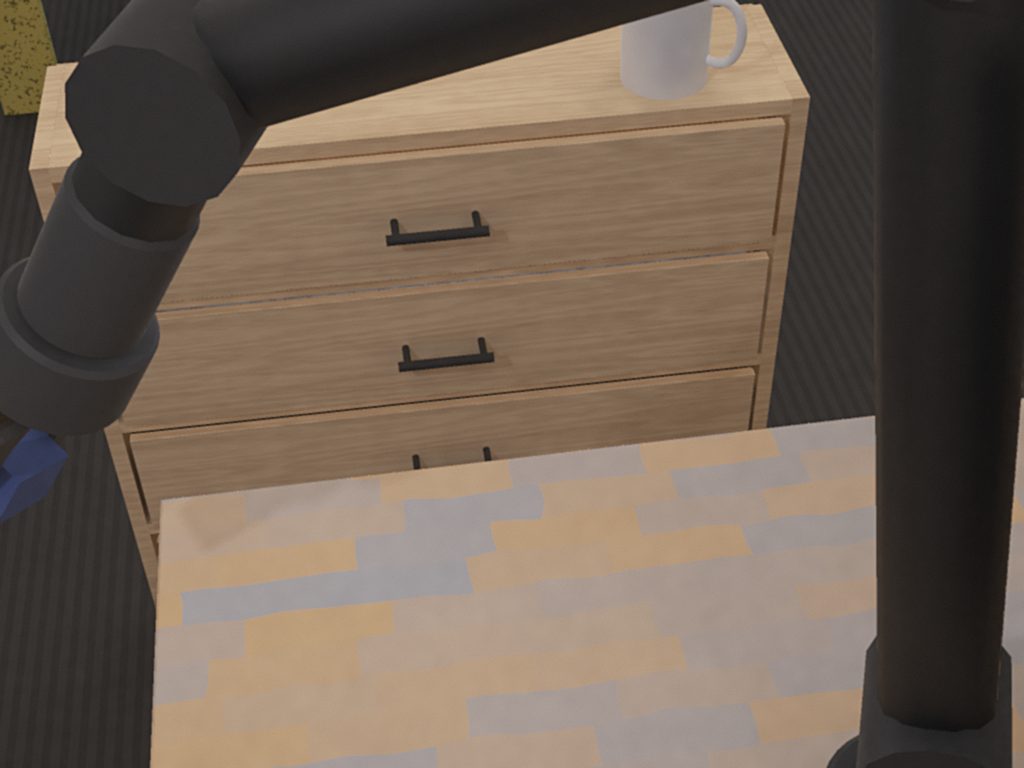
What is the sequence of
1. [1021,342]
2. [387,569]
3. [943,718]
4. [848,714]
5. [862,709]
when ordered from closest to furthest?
[1021,342] → [943,718] → [862,709] → [848,714] → [387,569]

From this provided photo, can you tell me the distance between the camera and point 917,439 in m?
0.587

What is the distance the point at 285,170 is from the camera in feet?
4.625

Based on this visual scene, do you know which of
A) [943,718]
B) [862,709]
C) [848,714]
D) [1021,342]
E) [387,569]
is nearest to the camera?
[1021,342]

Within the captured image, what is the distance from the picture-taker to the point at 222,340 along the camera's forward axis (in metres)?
1.538

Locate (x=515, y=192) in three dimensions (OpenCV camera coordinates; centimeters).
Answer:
(0.3, -18.8, 146.2)

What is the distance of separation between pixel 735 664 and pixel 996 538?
303mm

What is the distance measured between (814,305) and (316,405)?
46.13 inches

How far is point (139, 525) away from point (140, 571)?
1.401 feet

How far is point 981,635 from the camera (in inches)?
25.99

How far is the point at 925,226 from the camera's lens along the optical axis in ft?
1.704

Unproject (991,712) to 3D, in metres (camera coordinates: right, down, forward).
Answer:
(0.228, 0.156, 0.708)

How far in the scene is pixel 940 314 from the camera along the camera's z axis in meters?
0.541

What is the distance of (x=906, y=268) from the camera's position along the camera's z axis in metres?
0.536

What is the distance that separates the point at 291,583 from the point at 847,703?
0.352 m

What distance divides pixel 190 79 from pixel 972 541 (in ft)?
1.197

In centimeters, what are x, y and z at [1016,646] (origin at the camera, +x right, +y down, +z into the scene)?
(30.7, 15.9, 90.5)

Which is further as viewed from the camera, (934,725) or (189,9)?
(934,725)

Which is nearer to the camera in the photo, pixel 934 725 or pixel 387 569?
pixel 934 725

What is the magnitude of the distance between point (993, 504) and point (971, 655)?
3.73 inches

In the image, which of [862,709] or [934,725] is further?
[862,709]

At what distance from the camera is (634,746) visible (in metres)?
0.859

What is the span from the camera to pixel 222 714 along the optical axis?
88.1 centimetres
